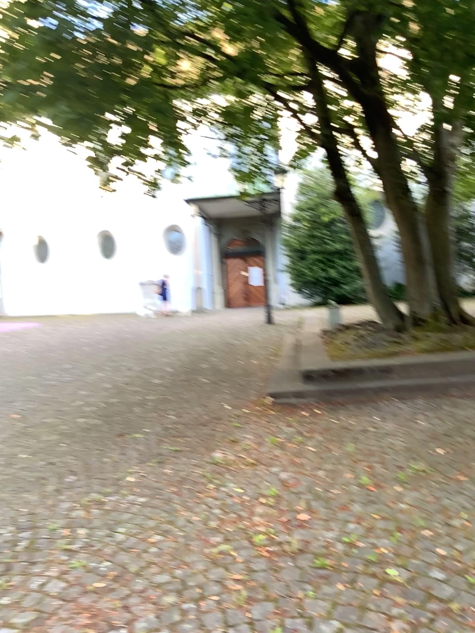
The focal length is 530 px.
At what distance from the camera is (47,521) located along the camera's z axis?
9.71ft

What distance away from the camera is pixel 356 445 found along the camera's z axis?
150 inches

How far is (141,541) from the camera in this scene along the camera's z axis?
8.70 feet

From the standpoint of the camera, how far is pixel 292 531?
2625 millimetres

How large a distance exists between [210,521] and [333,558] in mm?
743

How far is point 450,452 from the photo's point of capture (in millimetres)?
3492

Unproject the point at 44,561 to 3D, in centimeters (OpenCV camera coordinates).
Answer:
(-93, 121, 254)

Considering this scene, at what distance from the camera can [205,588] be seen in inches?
85.8

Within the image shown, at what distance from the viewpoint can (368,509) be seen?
2.78 m

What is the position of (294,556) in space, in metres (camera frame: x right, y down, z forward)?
(0.26, 1.12, 2.39)

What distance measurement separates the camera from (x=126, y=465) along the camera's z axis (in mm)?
3756

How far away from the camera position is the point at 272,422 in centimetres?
458

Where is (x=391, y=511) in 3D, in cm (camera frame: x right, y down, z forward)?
(80, 105, 272)

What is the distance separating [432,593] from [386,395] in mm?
3026
